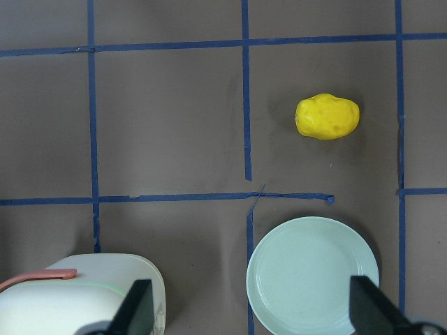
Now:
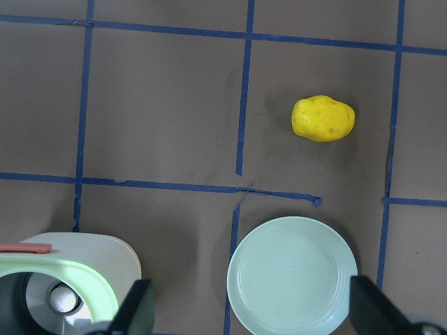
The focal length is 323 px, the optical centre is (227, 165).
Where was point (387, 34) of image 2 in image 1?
[386, 24]
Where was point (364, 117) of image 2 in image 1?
[369, 110]
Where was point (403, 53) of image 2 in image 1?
[404, 41]
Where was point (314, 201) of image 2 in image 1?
[327, 199]
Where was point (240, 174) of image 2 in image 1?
[250, 179]
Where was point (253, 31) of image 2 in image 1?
[250, 37]
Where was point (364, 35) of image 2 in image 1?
[362, 27]
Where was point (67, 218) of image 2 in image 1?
[88, 239]
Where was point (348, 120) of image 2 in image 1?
[353, 115]
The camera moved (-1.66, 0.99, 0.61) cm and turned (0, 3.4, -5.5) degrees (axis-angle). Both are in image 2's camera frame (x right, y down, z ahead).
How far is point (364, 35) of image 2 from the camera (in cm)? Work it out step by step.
In image 1: (362, 27)
Lens distortion: small
With the camera's turn undone = (362, 27) rotated by (0, -3.4, 5.5) degrees = (352, 43)
Parallax in x = 352 − 364 = -12 px
Pixels from centre = 352 − 227 = 125 px
Depth = (focal length × move right − pixels from centre × move ahead) ÷ parallax = (323 × (-1.66) − 125 × 0.61) ÷ (-12) = (-536.18 − 76.25) ÷ (-12) = -612.43 ÷ (-12) = 51.0 cm
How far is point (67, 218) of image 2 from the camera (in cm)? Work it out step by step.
In image 1: (88, 239)
Lens distortion: small
With the camera's turn undone = (88, 239) rotated by (0, -3.4, 5.5) degrees = (58, 226)
Parallax in x = 58 − 67 = -9 px, too small to triangulate
Depth ≈ 49.8 cm
